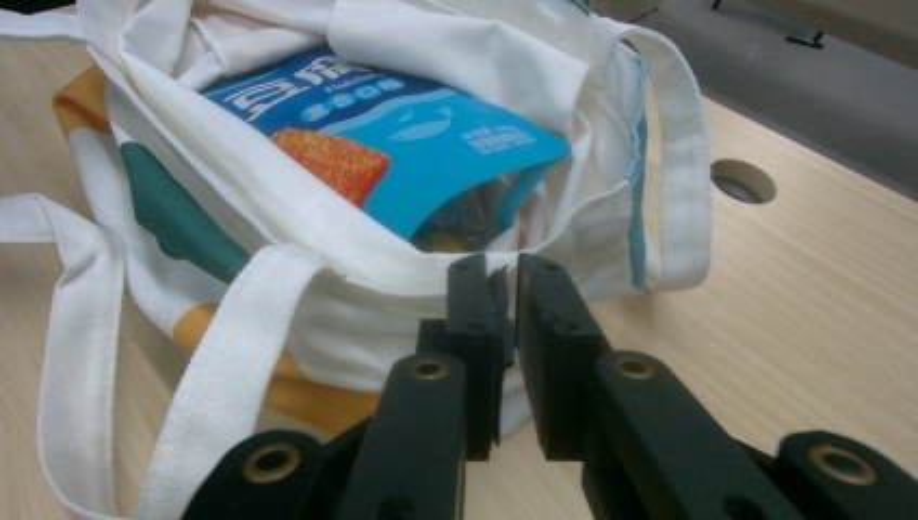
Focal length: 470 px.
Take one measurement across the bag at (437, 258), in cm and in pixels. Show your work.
Actual size ~ 30.1 cm
Edge pixels: (63, 258), (709, 258)
Apparent size = 709 - 63 = 646 px
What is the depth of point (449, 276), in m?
0.098
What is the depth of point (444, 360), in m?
0.070
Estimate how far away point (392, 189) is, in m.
0.186
